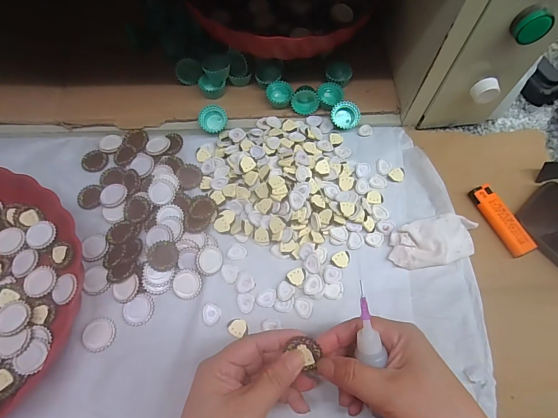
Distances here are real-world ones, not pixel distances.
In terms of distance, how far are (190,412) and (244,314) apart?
98 mm

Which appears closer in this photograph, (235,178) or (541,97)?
(235,178)

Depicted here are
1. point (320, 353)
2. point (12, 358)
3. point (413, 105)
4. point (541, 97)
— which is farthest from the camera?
point (541, 97)

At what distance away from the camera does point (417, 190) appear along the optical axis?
1.149ft

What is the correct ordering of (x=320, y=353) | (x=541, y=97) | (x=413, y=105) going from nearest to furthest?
(x=320, y=353) → (x=413, y=105) → (x=541, y=97)

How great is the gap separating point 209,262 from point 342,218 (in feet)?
0.456

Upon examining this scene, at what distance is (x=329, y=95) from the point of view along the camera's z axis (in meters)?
0.390

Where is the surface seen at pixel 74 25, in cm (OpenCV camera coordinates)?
(-33.0, -29.7, 52.6)

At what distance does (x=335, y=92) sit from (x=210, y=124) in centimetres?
15.4

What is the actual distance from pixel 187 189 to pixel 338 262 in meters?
0.178

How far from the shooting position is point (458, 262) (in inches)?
12.34

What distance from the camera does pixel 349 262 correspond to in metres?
0.318

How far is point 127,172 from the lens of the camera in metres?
0.352

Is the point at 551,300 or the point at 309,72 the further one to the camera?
the point at 309,72

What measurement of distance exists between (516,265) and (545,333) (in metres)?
0.066

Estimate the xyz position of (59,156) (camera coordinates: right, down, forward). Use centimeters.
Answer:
(-25.0, -5.9, 37.0)

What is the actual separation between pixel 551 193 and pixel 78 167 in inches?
20.67

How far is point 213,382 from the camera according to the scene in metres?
0.223

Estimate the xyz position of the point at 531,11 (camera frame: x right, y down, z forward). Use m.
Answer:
(0.208, -0.164, 0.262)

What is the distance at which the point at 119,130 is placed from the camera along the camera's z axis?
1.258 ft

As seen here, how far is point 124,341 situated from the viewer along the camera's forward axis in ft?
0.968

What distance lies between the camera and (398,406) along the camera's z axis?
0.666 feet

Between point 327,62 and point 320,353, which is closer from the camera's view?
point 320,353
